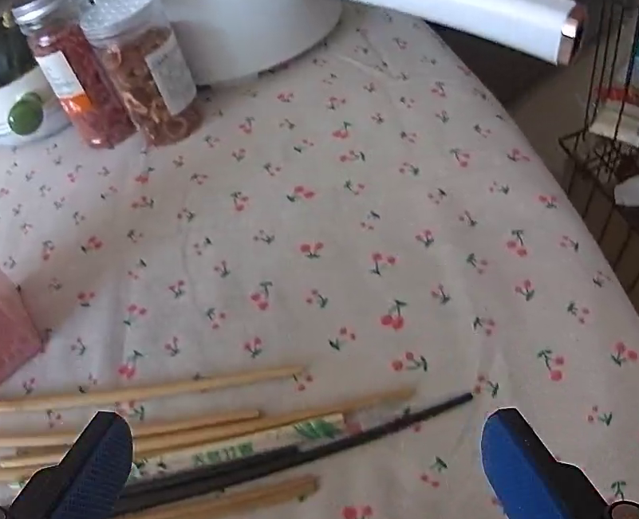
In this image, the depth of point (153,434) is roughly 9 inches.
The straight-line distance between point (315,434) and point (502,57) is 26 inches.
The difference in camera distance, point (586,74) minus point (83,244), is 19 inches.
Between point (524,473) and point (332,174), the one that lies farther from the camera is point (332,174).
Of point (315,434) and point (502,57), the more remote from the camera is point (502,57).
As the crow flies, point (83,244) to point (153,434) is 6 inches.
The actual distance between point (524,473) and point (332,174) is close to 10 inches.
